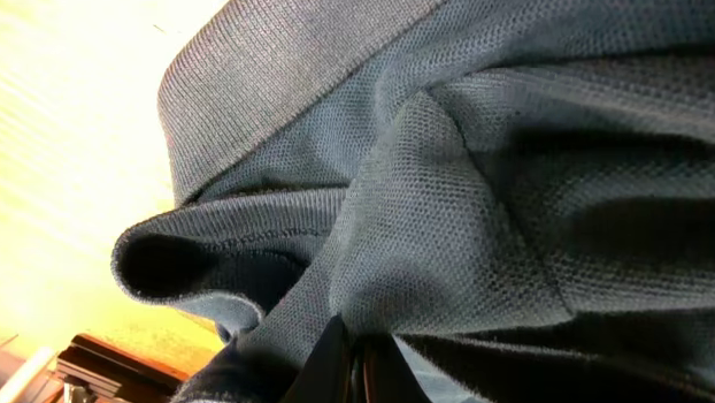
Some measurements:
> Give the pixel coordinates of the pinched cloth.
451,223
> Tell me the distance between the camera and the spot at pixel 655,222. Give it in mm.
74 mm
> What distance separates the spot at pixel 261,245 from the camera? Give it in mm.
127 mm
